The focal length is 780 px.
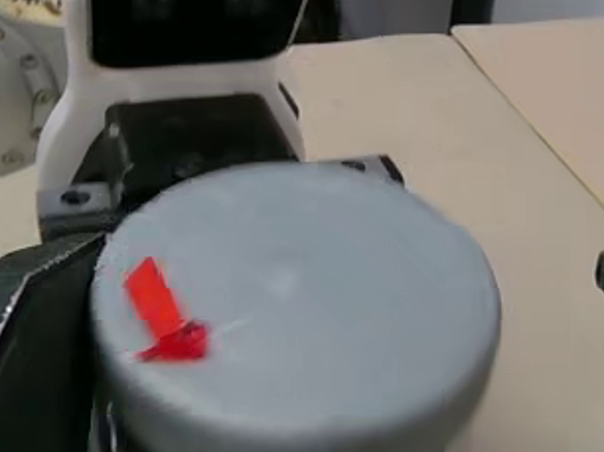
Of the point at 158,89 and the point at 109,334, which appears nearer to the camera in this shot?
the point at 109,334

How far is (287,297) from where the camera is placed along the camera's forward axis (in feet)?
0.28

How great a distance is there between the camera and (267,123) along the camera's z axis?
6.56 inches

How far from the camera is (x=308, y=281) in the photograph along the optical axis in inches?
3.45

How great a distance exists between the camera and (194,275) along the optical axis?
0.09 m

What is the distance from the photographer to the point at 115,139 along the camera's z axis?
0.524ft

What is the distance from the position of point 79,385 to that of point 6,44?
0.14 m

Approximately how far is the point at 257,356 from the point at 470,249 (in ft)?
0.10

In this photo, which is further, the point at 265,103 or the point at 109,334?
the point at 265,103

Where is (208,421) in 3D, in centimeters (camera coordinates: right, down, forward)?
(-0.9, 1.8, 7.5)

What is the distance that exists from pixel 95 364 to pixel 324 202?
34mm

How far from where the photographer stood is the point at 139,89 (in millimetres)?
164

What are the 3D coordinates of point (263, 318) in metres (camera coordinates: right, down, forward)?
(-0.004, 0.010, 0.083)

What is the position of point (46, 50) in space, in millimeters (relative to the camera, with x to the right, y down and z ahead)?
(-67, -46, 204)

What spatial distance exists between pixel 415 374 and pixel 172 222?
0.04 metres

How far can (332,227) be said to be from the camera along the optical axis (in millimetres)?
96

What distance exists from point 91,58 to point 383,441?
10.6 centimetres

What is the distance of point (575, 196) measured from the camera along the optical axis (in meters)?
0.47

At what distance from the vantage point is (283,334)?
0.267ft
